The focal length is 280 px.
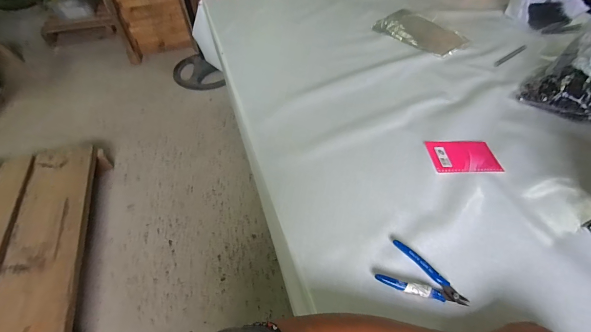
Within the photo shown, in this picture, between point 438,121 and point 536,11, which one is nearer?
point 438,121

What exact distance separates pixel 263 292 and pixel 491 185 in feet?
3.095

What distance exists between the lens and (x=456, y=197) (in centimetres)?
49.1

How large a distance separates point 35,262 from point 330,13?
144.8cm

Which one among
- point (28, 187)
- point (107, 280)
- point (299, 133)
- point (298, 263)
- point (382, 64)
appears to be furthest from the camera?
point (28, 187)

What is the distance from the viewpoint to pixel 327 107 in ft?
2.184

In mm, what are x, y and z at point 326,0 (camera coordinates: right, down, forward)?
(114, -611, 1049)

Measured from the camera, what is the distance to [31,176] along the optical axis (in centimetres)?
136.9

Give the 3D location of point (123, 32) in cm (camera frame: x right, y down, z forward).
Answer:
(-130.3, -101.5, 219.5)

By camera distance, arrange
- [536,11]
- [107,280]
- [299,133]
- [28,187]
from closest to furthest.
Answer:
[299,133] < [536,11] < [107,280] < [28,187]

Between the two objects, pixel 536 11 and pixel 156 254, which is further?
pixel 156 254

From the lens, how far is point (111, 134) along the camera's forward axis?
1803mm

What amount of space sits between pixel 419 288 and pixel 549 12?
3.613ft

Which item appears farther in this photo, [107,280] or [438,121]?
[107,280]

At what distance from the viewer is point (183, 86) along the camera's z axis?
2113 mm

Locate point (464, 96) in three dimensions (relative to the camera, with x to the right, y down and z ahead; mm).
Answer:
(408, -167, 679)

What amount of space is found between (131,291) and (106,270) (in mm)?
165

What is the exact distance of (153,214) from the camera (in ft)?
4.680

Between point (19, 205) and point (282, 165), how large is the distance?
4.579ft

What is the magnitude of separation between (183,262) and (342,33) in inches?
44.32

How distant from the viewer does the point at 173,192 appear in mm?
1516

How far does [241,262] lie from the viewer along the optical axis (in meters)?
1.269

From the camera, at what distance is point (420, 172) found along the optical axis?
52.6 cm
